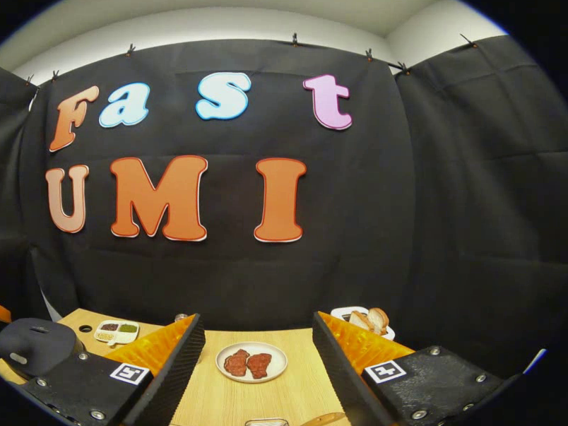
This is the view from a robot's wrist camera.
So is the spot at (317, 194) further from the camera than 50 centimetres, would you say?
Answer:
yes
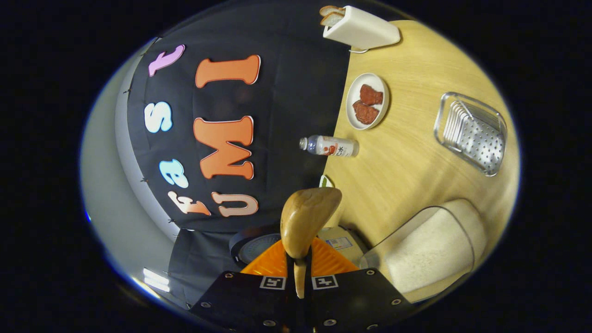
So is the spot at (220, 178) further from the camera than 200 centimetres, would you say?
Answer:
no
